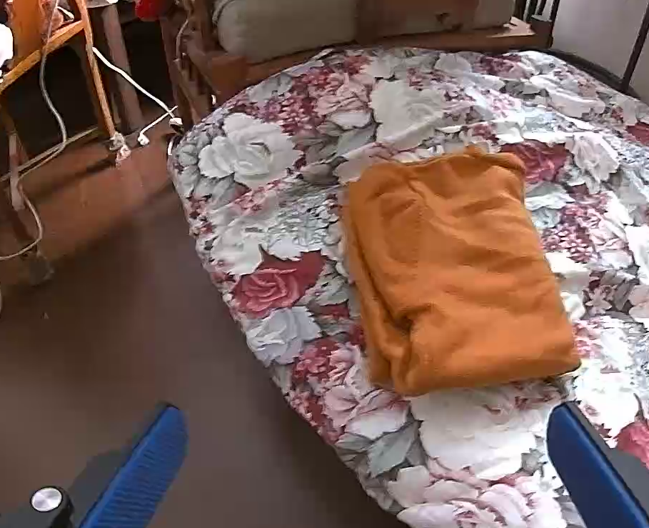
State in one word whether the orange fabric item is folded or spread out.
Folded

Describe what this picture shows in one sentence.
A folded orange garment lies on a round surface covered with a floral cloth, with a brown floor, wooden furniture and white cables to the left and two blue gripper fingers at the bottom.

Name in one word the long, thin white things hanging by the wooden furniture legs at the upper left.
Cables

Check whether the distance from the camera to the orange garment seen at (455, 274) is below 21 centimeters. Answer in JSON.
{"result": false}

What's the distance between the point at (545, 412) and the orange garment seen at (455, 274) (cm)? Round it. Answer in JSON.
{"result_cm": 12}

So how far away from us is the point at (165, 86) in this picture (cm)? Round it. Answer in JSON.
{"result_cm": 126}

